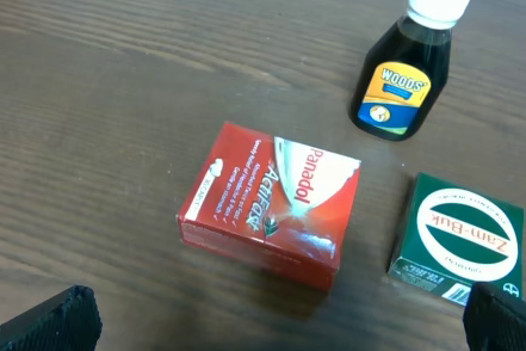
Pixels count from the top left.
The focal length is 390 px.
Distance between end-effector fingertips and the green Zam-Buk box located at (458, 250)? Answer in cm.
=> 15.0
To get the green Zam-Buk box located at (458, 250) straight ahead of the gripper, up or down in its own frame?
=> down
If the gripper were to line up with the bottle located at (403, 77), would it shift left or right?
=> right
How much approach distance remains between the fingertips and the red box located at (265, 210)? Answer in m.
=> 0.103
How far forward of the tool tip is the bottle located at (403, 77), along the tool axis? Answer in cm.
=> 16.8
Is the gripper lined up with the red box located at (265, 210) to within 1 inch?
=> no
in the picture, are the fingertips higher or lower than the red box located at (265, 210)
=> lower
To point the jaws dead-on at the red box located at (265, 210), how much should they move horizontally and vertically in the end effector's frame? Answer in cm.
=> 0.3 left, 3.8 down
